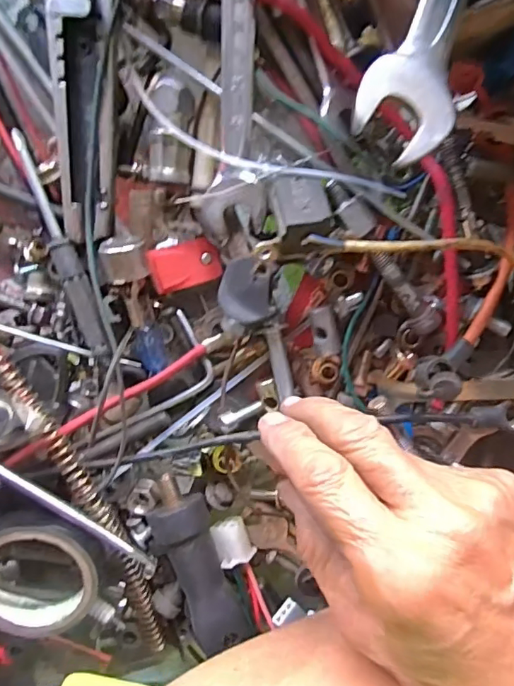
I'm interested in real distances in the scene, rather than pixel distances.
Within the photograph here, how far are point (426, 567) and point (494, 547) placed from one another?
28 mm

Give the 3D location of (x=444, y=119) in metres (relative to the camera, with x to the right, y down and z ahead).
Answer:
(0.056, -0.066, 0.152)

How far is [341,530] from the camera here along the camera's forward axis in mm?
161

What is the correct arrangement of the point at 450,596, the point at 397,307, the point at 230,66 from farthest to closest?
the point at 397,307
the point at 230,66
the point at 450,596

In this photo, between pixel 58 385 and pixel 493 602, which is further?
pixel 58 385

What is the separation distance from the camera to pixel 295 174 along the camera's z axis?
205mm

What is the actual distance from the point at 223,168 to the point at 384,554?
0.16 meters

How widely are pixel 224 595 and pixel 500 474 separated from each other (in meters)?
0.14

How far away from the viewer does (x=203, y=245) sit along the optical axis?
9.15 inches

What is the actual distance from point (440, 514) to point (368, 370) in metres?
0.09

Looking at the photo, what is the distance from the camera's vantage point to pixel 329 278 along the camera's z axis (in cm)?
22.9

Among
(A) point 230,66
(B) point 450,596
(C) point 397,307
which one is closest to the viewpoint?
(B) point 450,596

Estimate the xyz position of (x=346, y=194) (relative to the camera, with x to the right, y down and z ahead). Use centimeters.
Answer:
(3.7, -6.1, 21.1)

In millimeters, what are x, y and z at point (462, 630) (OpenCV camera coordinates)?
(63, 88, 148)

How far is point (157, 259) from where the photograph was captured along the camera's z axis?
228 mm

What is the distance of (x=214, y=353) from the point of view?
0.779ft

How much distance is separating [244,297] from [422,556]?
0.12 m

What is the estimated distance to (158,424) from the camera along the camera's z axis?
0.795ft

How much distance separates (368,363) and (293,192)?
8.4 cm

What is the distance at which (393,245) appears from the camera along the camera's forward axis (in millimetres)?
192

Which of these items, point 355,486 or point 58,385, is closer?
point 355,486

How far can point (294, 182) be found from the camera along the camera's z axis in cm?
20.3

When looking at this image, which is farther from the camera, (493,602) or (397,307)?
(397,307)
